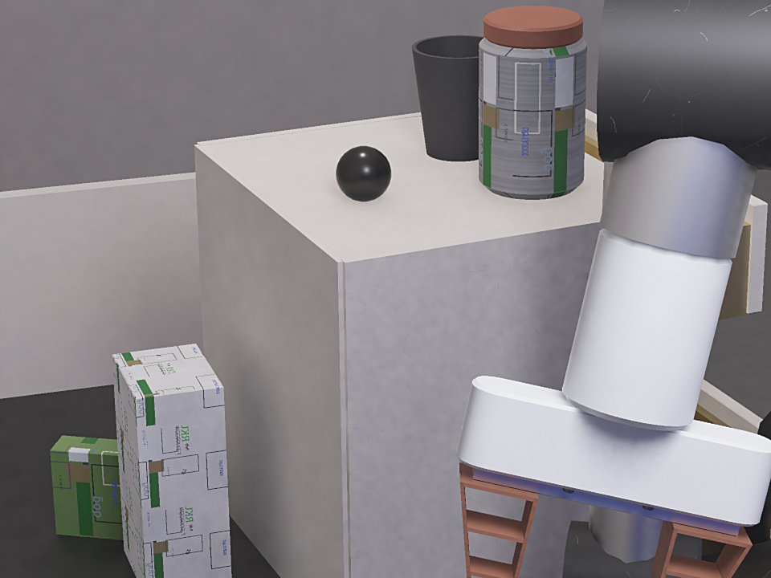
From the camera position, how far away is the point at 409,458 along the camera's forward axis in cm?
147.7

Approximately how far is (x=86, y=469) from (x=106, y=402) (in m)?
0.272

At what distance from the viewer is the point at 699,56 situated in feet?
2.730

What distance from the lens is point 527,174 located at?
1.511 meters

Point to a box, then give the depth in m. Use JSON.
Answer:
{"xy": [172, 463], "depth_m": 1.558}

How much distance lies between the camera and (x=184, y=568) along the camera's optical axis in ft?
5.218

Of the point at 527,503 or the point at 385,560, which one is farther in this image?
the point at 385,560

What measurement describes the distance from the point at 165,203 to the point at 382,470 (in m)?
0.744

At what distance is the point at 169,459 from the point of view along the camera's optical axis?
155.6 centimetres

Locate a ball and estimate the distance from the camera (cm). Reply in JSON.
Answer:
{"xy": [363, 173], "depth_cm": 150.0}

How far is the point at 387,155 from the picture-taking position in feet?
5.340

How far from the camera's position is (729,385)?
3.513 meters

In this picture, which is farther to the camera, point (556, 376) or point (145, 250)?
point (145, 250)

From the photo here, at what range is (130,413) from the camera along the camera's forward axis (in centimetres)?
156.0

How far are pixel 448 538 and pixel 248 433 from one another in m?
0.210

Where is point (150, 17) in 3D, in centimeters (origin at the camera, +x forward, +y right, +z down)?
(410.4, -45.1, -52.2)

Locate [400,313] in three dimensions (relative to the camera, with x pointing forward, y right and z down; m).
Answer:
(1.435, 0.010, 0.016)

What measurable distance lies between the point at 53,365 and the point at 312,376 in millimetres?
742

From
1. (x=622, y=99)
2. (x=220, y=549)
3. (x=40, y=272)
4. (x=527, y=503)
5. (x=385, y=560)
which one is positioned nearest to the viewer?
(x=622, y=99)
